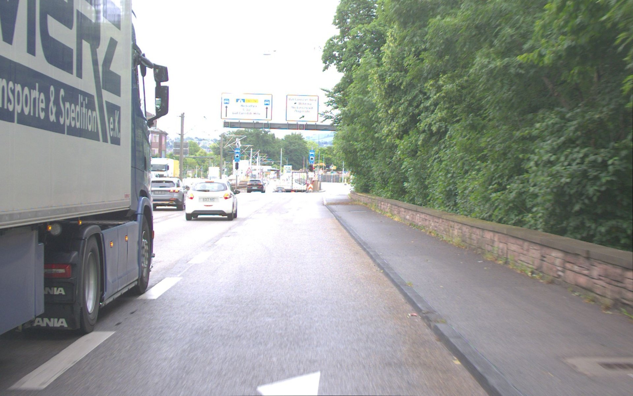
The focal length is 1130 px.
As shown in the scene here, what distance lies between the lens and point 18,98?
7655 millimetres

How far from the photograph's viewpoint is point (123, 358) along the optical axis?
31.3ft

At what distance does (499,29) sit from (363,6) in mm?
42320

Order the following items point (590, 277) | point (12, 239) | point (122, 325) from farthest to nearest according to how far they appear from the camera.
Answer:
point (590, 277) → point (122, 325) → point (12, 239)

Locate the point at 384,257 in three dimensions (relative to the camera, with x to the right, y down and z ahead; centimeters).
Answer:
(127, 114, 2055)

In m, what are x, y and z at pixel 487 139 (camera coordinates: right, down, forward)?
(3.89, -1.22, 25.32)

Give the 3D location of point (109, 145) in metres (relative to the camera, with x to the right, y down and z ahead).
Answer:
(-2.01, -0.48, 11.08)

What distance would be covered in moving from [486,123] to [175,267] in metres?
7.71

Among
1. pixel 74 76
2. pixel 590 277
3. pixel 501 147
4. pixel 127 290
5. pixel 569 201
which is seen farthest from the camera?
pixel 501 147

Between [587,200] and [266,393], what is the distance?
1089 cm

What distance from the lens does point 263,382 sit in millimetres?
8394

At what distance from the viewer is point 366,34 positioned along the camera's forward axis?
62508 mm

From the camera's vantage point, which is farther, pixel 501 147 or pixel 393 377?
pixel 501 147

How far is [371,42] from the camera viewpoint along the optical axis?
6124cm

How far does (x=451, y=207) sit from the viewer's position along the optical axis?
30.2 m

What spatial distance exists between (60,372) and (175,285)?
268 inches

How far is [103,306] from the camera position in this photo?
1102 cm

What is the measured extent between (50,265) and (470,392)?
3804mm

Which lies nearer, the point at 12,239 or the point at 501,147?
the point at 12,239

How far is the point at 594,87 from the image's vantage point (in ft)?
72.6

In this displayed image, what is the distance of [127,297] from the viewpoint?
40.8ft

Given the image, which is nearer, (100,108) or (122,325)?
(100,108)

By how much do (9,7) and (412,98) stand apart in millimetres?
27317
